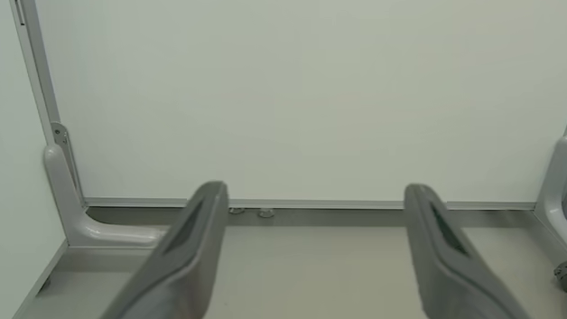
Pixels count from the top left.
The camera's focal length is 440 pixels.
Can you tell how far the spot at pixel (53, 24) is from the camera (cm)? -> Somewhere near 72.9 centimetres.
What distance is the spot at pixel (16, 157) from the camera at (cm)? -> Depth: 62.3 centimetres.
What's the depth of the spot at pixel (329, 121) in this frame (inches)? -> That's 32.3 inches.
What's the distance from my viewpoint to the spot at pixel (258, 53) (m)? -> 0.759 metres.
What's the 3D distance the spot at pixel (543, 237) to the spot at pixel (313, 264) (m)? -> The distance is about 0.508 metres.
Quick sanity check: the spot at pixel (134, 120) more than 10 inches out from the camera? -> yes
